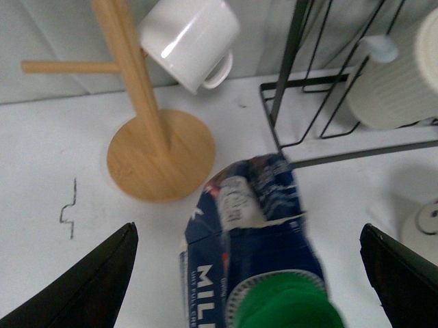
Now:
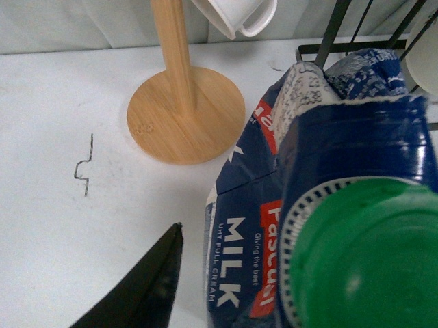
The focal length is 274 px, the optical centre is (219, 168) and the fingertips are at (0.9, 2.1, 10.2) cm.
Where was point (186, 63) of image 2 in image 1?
[155, 113]
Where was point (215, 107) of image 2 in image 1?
[187, 147]
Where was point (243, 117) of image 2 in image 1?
[213, 154]
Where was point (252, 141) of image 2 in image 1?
[207, 205]
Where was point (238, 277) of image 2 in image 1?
[212, 317]
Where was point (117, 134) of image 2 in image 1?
[98, 177]
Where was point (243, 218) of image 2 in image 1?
[211, 265]
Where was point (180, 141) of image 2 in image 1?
[156, 181]
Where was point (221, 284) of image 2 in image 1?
[199, 325]
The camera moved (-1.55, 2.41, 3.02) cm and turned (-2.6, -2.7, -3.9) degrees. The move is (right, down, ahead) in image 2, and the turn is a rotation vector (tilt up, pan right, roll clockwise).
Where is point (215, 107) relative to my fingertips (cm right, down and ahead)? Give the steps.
In image 1: (187, 147)
Lens distortion: small
Corrected for the turn = (187, 147) rotated by (2.6, 2.7, 3.9) degrees = (202, 133)
Shift in y = 133 − 107 = 26 px
Pixels from centre = 133 − 168 = -35 px
Depth = (focal length × move down − pixels from centre × move ahead) ÷ shift = (274 × 2.41 − (-35) × 3.02) ÷ 26 = (660.34 − (-105.7)) ÷ 26 = 766.04 ÷ 26 = 29.5 cm
Right of the camera = (x − centre x) × depth ÷ focal length = (215 − 219) × 29.5 ÷ 274 = -0.4 cm
Down from the camera = (y − centre y) × depth ÷ focal length = (107 − 168) × 29.5 ÷ 274 = -6.6 cm
Offset = (right, down, depth) − fingertips = (-0.4, -6.6, 29.5) − (0.9, 2.1, 10.2) = (-1.3, -8.7, 19.3) cm
Would closing now pinch that exact spot? no
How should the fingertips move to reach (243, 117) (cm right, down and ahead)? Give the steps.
In image 1: (213, 154)
Lens distortion: small
Corrected for the turn = (213, 154) rotated by (2.6, 2.7, 3.9) degrees = (227, 142)
Shift in y = 142 − 117 = 25 px
Pixels from centre = 142 − 168 = -26 px
Depth = (focal length × move down − pixels from centre × move ahead) ÷ shift = (274 × 2.41 − (-26) × 3.02) ÷ 25 = (660.34 − (-78.52)) ÷ 25 = 738.86 ÷ 25 = 29.6 cm
Right of the camera = (x − centre x) × depth ÷ focal length = (243 − 219) × 29.6 ÷ 274 = 2.6 cm
Down from the camera = (y − centre y) × depth ÷ focal length = (117 − 168) × 29.6 ÷ 274 = -5.5 cm
Offset = (right, down, depth) − fingertips = (2.6, -5.5, 29.6) − (0.9, 2.1, 10.2) = (1.7, -7.6, 19.4) cm
Would closing now pinch that exact spot? no
